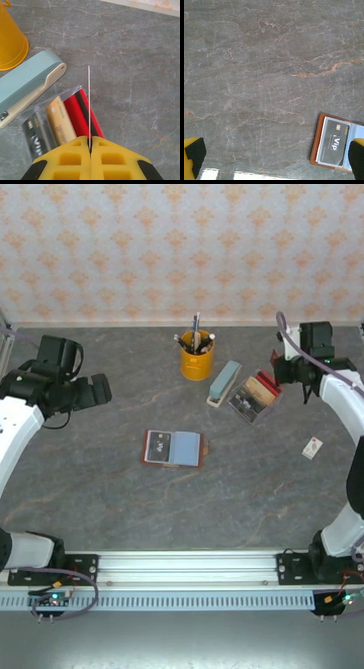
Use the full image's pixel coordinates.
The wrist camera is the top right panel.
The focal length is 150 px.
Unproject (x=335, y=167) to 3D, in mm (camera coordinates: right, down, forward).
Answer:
(127, 158, 298)

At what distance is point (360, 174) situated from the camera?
8.2cm

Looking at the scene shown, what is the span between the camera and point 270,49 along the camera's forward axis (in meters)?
0.312

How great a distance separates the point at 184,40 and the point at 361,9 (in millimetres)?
405

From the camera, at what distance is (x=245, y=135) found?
289 mm

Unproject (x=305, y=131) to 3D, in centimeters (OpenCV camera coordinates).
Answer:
(6.6, 8.7, 30.7)

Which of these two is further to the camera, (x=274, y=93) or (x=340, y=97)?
(x=340, y=97)

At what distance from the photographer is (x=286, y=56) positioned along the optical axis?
0.315 meters

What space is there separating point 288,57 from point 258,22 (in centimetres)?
9.9

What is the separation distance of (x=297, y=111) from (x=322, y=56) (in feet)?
0.440

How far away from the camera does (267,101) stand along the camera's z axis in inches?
11.85

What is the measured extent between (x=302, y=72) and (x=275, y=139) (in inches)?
5.88

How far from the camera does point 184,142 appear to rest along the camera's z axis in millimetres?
82

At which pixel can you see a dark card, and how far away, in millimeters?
(333, 142), 302 millimeters

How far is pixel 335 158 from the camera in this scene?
299 millimetres

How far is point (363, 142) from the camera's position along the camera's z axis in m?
0.081

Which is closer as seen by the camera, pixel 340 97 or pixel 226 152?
pixel 226 152
